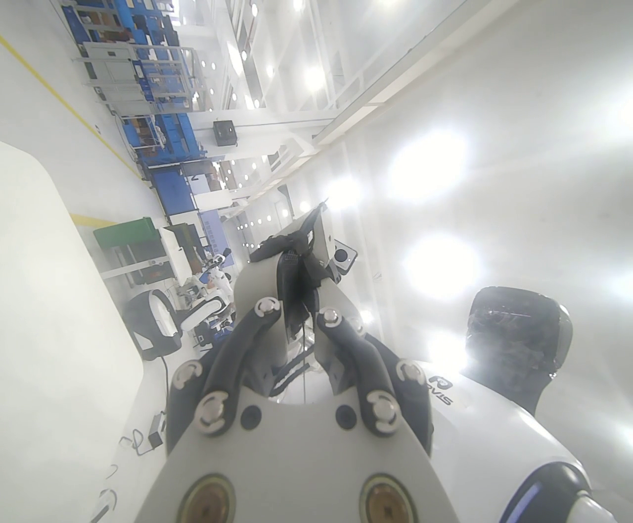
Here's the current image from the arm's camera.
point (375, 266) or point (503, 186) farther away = Point (375, 266)
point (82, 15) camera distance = 3.65 metres
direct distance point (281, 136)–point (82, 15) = 3.72 metres
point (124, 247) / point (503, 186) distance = 4.63 metres
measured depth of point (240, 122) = 5.07 metres
